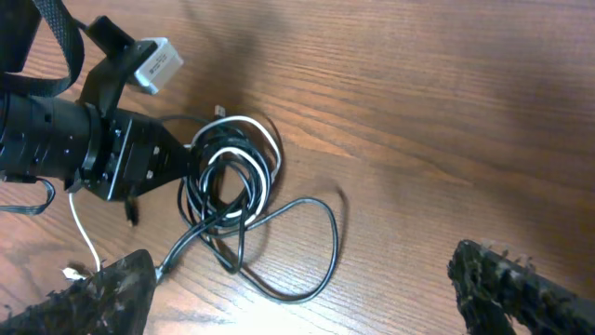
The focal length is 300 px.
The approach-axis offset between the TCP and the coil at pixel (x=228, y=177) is 0.219 meters.
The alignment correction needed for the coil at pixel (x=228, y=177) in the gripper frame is 0.073 meters to the left and 0.075 meters down.
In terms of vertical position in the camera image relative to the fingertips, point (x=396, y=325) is further down.
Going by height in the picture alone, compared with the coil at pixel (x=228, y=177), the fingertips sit lower.
